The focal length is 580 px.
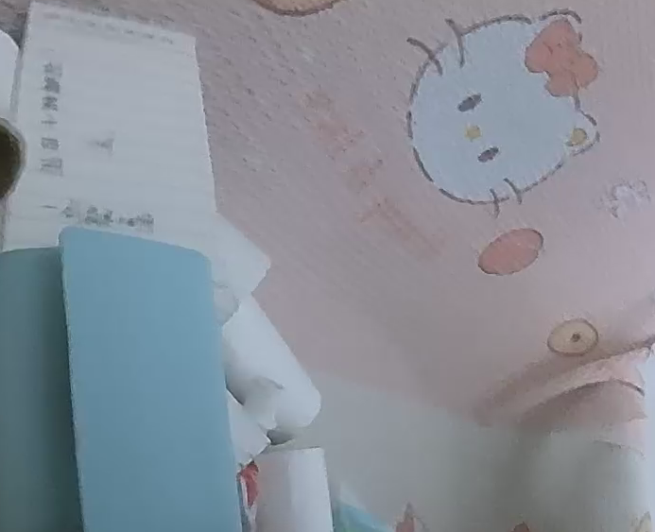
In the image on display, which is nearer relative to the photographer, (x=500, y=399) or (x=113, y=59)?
(x=113, y=59)

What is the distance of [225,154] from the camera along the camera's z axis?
0.32 meters

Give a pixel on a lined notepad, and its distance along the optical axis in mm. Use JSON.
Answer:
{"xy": [107, 131], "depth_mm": 193}

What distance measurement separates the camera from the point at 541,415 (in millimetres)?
682

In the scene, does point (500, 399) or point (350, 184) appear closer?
point (350, 184)

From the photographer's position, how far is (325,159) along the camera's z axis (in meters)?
0.35

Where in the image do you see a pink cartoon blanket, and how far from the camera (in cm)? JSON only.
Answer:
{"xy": [424, 8], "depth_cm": 29.3}

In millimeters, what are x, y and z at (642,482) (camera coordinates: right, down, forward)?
(405, 238, 619)

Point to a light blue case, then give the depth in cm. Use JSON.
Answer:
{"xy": [156, 489], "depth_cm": 11.2}

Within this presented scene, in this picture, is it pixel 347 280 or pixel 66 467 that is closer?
pixel 66 467

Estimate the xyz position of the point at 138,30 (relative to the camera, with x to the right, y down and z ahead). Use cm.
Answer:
(-7.6, -10.7, 23.3)

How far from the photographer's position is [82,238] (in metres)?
0.13

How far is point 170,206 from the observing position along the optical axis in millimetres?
195

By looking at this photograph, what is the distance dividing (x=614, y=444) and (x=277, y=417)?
52.8 centimetres

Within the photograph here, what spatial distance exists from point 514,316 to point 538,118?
25.3 centimetres

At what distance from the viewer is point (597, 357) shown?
0.68 m

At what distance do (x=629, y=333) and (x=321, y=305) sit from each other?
1.476 feet

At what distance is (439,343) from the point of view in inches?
22.82

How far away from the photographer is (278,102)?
12.05 inches

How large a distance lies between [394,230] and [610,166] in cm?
20.5
